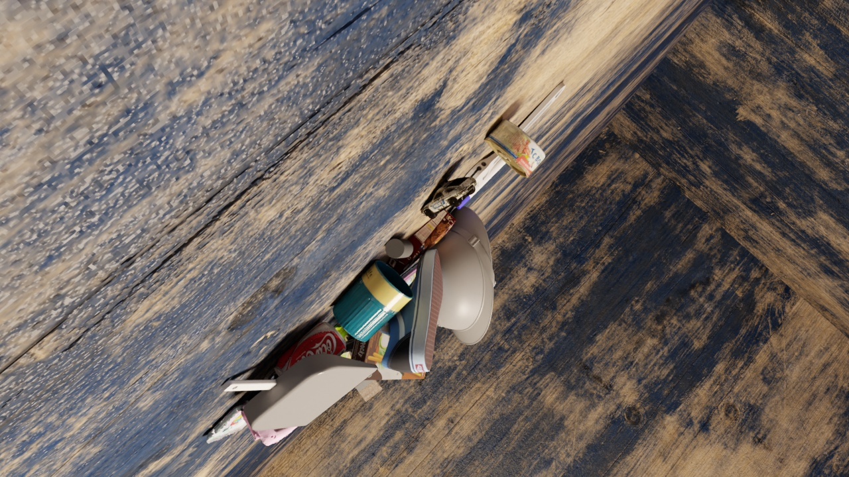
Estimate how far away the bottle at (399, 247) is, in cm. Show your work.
Edges: (385, 248), (413, 248)
Actual size across the line of sight ≈ 4.5 cm
Apparent size = 413 - 385 = 28 px
Focal length ≈ 610 px
Distance = focal length · actual size / apparent size = 610 · 4.5 / 28 = 98.0 cm
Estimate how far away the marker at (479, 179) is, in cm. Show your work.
Edges: (458, 206), (504, 160)
Actual size across the line of sight ≈ 12.1 cm
Apparent size = √((504 - 458)² + (206 - 160)²) = 65 px
Distance = focal length · actual size / apparent size = 610 · 12.1 / 65 = 113.6 cm
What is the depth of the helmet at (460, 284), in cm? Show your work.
Edges: (461, 207), (469, 345)
Actual size across the line of sight ≈ 26.3 cm
Apparent size = √((469 - 461)² + (345 - 207)²) = 138 px
Distance = focal length · actual size / apparent size = 610 · 26.3 / 138 = 116.3 cm
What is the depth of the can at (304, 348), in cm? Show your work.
Edges: (275, 366), (346, 341)
Actual size across the line of sight ≈ 11.8 cm
Apparent size = √((346 - 275)² + (366 - 341)²) = 75 px
Distance = focal length · actual size / apparent size = 610 · 11.8 / 75 = 96.0 cm
